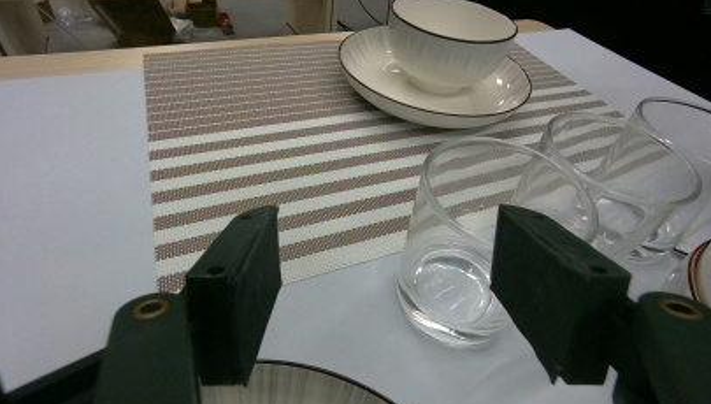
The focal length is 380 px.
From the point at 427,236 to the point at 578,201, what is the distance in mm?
71

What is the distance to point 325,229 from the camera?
243 millimetres

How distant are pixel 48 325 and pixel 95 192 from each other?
9.2 centimetres

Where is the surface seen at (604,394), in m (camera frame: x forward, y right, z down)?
(0.190, 0.126, 0.097)

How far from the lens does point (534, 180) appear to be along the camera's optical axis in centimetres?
18.4

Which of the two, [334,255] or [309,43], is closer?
[334,255]

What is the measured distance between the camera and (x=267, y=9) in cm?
226.9

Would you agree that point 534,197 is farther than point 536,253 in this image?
Yes

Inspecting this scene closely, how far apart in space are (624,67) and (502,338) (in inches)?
18.54

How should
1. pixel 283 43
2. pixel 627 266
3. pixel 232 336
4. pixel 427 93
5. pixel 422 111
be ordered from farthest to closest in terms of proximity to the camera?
pixel 283 43
pixel 427 93
pixel 422 111
pixel 627 266
pixel 232 336

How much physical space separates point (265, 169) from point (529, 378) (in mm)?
208

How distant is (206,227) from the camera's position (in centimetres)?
23.3

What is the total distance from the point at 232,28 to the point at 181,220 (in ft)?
6.804

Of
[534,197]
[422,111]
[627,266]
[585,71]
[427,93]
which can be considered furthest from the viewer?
[585,71]

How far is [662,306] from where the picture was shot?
0.064 m

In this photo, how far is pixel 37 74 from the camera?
1.118 feet

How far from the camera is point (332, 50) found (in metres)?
0.430

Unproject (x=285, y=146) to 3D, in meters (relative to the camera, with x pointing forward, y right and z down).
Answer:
(0.297, -0.055, -0.043)

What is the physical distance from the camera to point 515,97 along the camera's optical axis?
13.73 inches

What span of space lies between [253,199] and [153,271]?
74 mm

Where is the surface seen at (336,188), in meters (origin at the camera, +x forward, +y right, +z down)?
(0.270, -0.014, -0.009)

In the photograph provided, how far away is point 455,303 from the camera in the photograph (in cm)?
17.4
